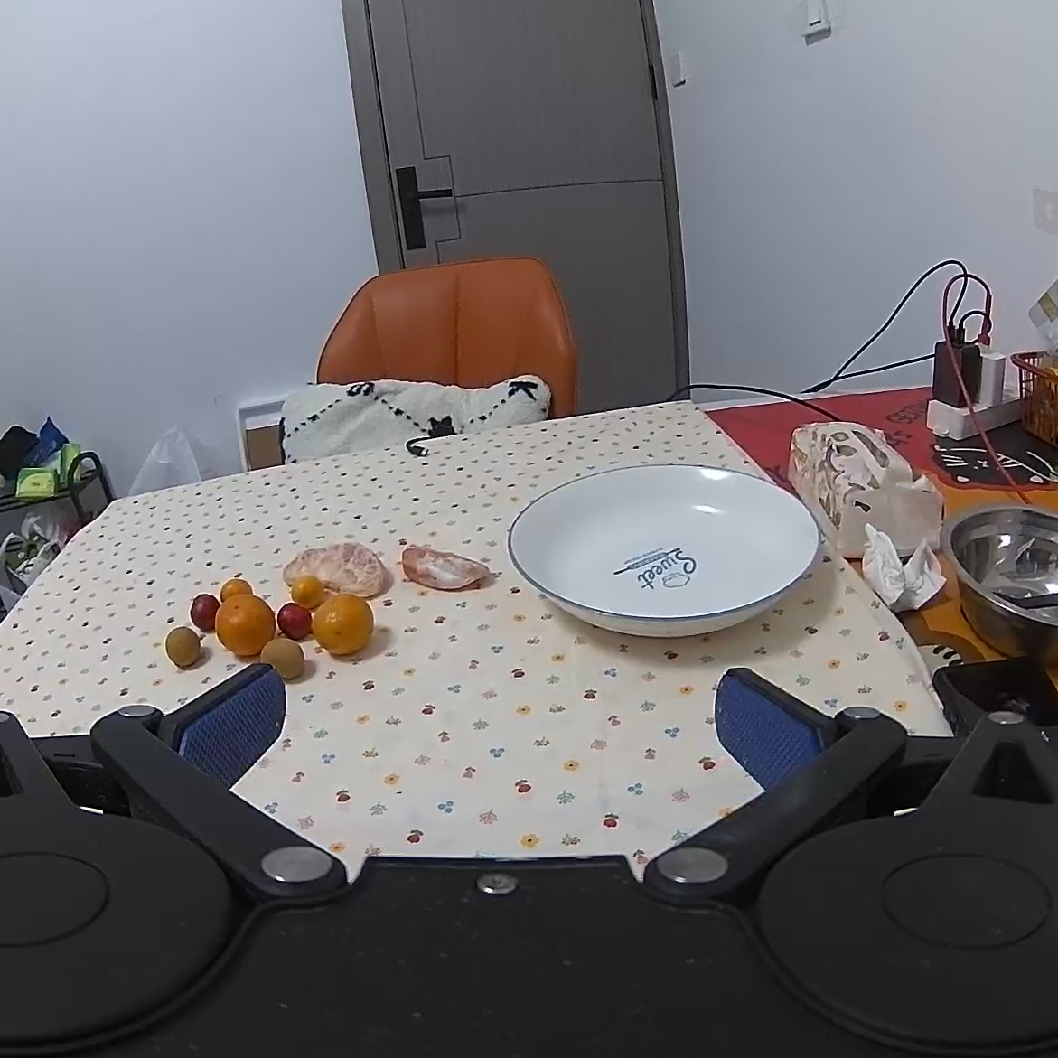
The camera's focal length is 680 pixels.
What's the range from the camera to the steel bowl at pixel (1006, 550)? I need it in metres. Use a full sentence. The z-distance from the camera to the steel bowl at pixel (1006, 550) is 0.360 m.
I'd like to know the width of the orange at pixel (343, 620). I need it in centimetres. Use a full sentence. The estimated width of the orange at pixel (343, 620) is 4.0 cm.
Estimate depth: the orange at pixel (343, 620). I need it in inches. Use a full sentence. In camera coordinates, the orange at pixel (343, 620) has a depth of 15.9 in.
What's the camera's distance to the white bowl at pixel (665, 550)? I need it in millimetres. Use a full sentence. The camera sees the white bowl at pixel (665, 550) at a depth of 470 mm.
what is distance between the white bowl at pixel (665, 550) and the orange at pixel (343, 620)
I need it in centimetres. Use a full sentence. Measured point to point, the white bowl at pixel (665, 550) and the orange at pixel (343, 620) are 22.6 cm apart.
